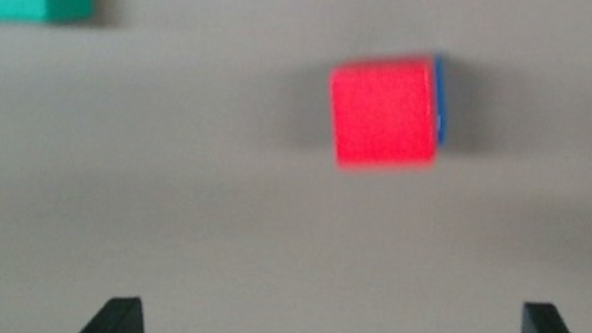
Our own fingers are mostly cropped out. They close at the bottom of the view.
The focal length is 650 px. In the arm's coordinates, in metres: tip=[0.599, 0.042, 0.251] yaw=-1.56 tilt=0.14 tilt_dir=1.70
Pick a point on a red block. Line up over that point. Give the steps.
Red block: at (384, 114)
Going straight down, the gripper lands at: (402, 162)
Offset right in the picture ≈ -0.009 m
Offset up in the picture ≈ 0.024 m
Picture right, in the arm's axes = (cos(yaw), sin(yaw)) = (cos(-1.56), sin(-1.56)) = (0.011, -1.000)
Picture up, in the arm's axes = (-sin(yaw), cos(yaw)) = (1.000, 0.011)
Move = offset right · picture right + offset up · picture up = -0.009 · (0.011, -1.000) + 0.024 · (1.000, 0.011) = (0.024, 0.009) m
Goal = tip + move = (0.599, 0.042) + (0.024, 0.009) = (0.623, 0.051) m
Distance to move = √(0.024² + 0.009²) = 0.026 m
Already lined up (within 0.02 m)? 0.026 ≥ 0.02, so no
